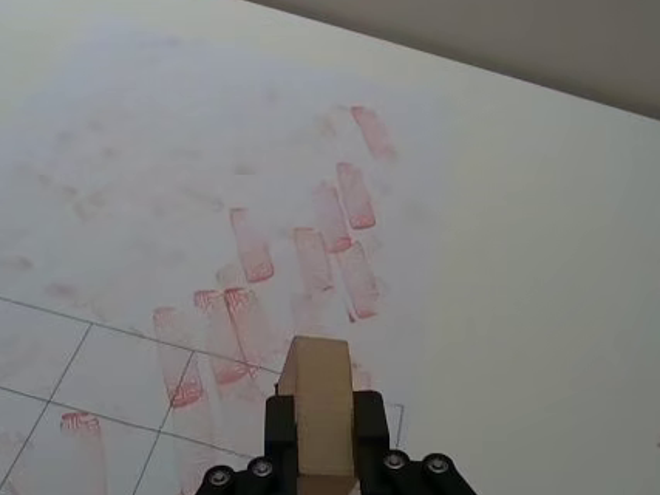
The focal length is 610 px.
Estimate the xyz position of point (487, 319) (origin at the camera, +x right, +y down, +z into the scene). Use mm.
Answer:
(65, 30, 255)

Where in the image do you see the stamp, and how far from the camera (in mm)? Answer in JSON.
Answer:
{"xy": [312, 382], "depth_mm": 174}

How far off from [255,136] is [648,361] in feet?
0.663

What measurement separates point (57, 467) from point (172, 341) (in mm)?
58

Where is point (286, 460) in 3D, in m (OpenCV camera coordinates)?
(-0.011, 0.054, 0.154)

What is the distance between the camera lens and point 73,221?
25.2cm

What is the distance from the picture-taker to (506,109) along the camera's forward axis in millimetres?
349

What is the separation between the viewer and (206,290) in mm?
241

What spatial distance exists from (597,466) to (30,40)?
33.6 centimetres

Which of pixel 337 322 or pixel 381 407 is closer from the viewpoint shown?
pixel 381 407

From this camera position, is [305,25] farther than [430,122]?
Yes

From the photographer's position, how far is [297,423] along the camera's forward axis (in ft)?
0.542

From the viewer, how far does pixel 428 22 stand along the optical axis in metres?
0.368

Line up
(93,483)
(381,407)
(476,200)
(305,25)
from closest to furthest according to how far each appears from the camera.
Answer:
(381,407) → (93,483) → (476,200) → (305,25)

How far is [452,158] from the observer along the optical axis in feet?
1.032

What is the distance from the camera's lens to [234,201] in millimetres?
273

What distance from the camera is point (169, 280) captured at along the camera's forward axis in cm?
24.1

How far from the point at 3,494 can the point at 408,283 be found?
0.166 m
